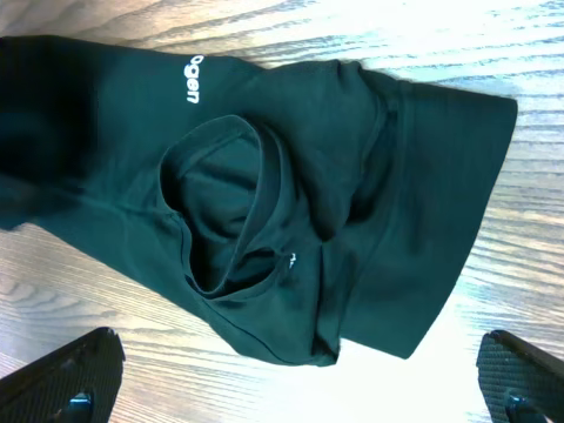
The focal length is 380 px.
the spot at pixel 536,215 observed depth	0.223 meters
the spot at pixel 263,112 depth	0.233 meters
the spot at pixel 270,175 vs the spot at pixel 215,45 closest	the spot at pixel 270,175
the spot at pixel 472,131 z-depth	0.207 meters
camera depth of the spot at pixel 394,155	0.219 meters
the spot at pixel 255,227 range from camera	0.225 meters
